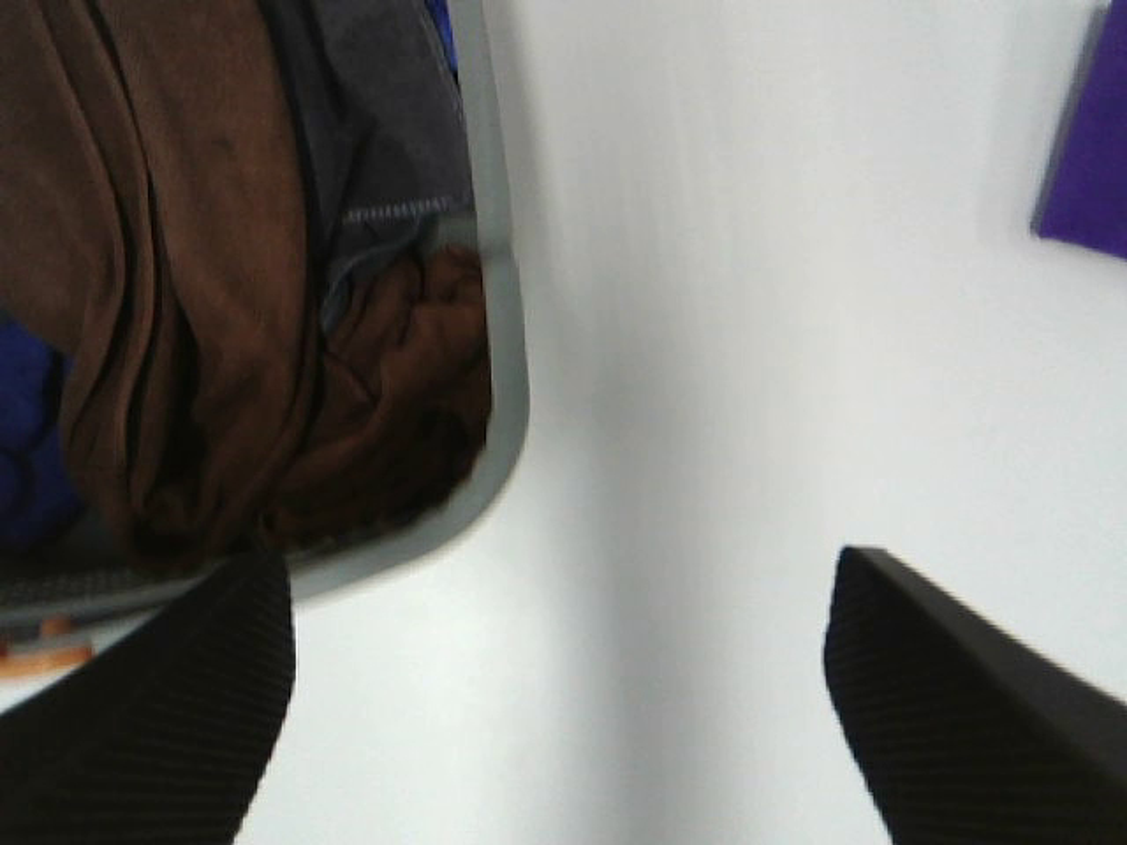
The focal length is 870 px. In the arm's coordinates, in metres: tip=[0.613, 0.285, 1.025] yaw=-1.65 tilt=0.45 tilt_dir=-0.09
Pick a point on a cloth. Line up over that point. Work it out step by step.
Cloth: at (154, 256)
Going straight down, the gripper lands at: (541, 505)
Offset right in the image ≈ -0.152 m
Offset up in the image ≈ 0.097 m
Image right, in the arm's axes = (cos(yaw), sin(yaw)) = (cos(-1.65), sin(-1.65)) = (-0.079, -0.997)
Image up, in the arm's axes = (-sin(yaw), cos(yaw)) = (0.997, -0.079)
Move = offset right * image right + offset up * image up = -0.152 * (-0.079, -0.997) + 0.097 * (0.997, -0.079) = (0.109, 0.144) m
Target = tip + move = (0.613, 0.285) + (0.109, 0.144) = (0.722, 0.429) m
Length of the move = sqrt(0.109^2 + 0.144^2) = 0.181 m
Lined up to begin with (within 0.02 m)? 0.181 >= 0.02, so no
